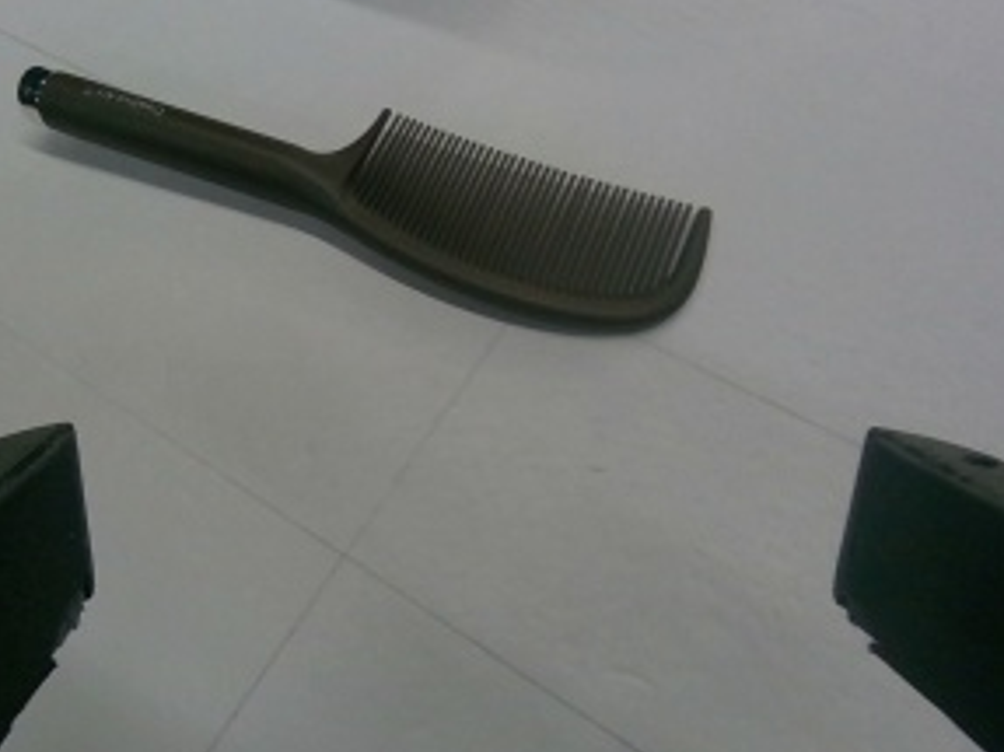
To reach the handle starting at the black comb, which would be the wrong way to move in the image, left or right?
right
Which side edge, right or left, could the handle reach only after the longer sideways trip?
right
